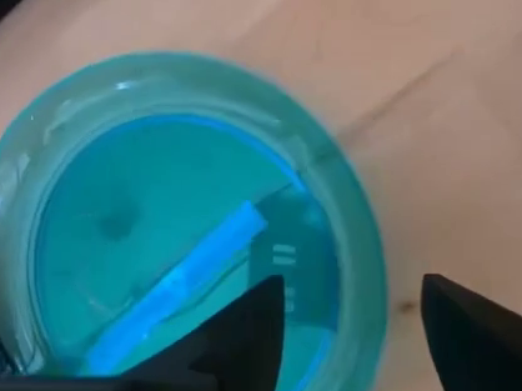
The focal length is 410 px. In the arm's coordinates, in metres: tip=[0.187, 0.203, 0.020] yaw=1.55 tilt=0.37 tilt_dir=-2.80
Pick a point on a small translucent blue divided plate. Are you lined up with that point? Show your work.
Small translucent blue divided plate: at (167, 189)
Where the gripper would land: (355, 286)
Offset right in the picture ≈ -0.065 m
Offset up in the picture ≈ 0.034 m
Picture right, in the arm's axes = (cos(yaw), sin(yaw)) = (cos(1.55), sin(1.55)) = (0.021, 1.000)
Picture up, in the arm's axes = (-sin(yaw), cos(yaw)) = (-1.000, 0.021)
Move = offset right × picture right + offset up × picture up = -0.065 × (0.021, 1.000) + 0.034 × (-1.000, 0.021) = (-0.035, -0.064) m
New position = tip + move = (0.187, 0.203) + (-0.035, -0.064) = (0.152, 0.139) m
Distance to move = √((-0.035)² + (-0.064)²) = 0.073 m
Lined up (within 0.02 m)? 0.073 ≥ 0.02, so no
